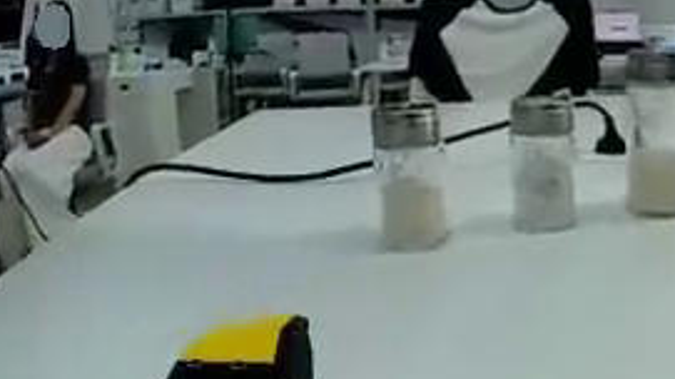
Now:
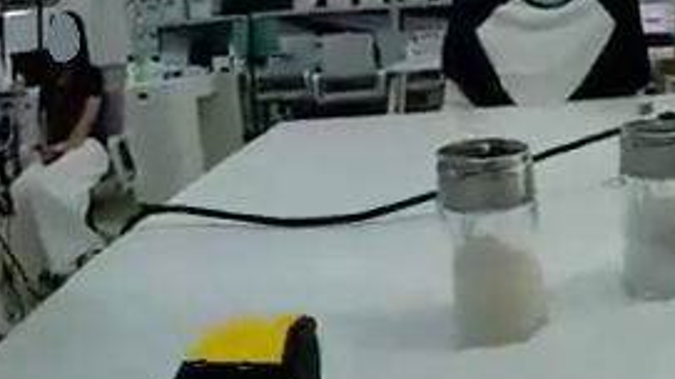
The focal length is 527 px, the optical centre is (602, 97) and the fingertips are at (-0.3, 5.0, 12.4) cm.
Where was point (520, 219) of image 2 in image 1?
[433, 159]
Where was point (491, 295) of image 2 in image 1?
[409, 221]
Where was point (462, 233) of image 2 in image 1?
[390, 172]
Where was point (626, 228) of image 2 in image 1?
[516, 180]
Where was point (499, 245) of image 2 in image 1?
[418, 184]
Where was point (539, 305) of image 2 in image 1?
[443, 227]
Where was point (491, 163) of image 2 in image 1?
[410, 113]
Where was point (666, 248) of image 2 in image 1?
[544, 195]
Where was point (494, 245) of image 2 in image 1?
[414, 184]
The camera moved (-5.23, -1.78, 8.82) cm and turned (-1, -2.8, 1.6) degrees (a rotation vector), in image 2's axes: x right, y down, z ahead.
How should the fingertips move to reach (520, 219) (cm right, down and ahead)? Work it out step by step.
Match in image 1: (433, 159)
Lens distortion: small
Corrected for the turn = (433, 159) rotated by (1, 2.8, -1.6) degrees = (463, 153)
Parallax in y = 153 - 219 = -66 px
Pixels from centre = 153 - 97 = 56 px
Depth = (focal length * move down - pixels from centre * move ahead) / parallax = (527 * (-1.78) - 56 * 8.82) / (-66) = (-938.06 - 493.92) / (-66) = -1431.98 / (-66) = 21.7 cm
Right of the camera: about -3.5 cm
Down from the camera: about 5.2 cm
From the fingertips = (right, down, depth) - fingertips = (-3.5, 5.2, 21.7) - (-0.3, 5.0, 12.4) = (-3.2, 0.2, 9.3) cm
If I closed now, would that point be between the fingertips? no
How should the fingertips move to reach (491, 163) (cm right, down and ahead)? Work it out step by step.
Match in image 1: (410, 113)
Lens distortion: too large to triangulate
Estimated depth: about 21.1 cm
Right of the camera = (x - centre x) * depth / focal length = (491 - 602) * 21.1 / 527 = -4.4 cm
Down from the camera = (y - centre y) * depth / focal length = (163 - 97) * 21.1 / 527 = 2.6 cm
From the fingertips = (right, down, depth) - fingertips = (-4.4, 2.6, 21.1) - (-0.3, 5.0, 12.4) = (-4.1, -2.4, 8.7) cm
If I closed now, would that point be between the fingertips? no
